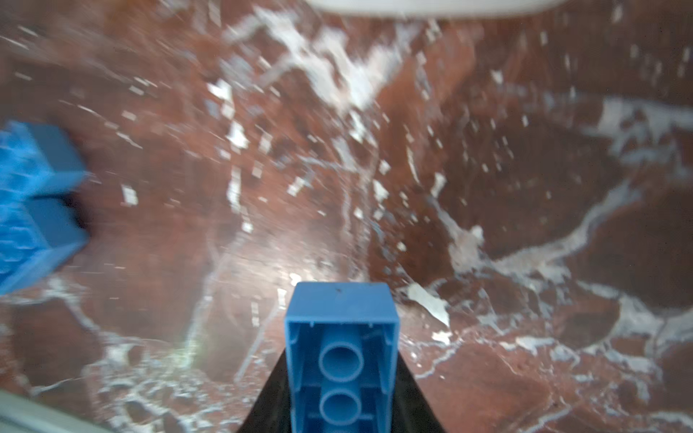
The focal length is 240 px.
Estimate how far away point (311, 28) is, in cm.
11.8
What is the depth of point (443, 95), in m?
0.113
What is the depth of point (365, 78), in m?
0.118
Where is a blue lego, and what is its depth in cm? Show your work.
Location: (343, 320)
Edge pixels: (286, 357), (396, 357)
Apparent span = 396 − 286 = 110 px
True span ≈ 3.2 cm
Depth = focal length × true span / apparent span = 240 × 3.2 / 110 = 7.0 cm
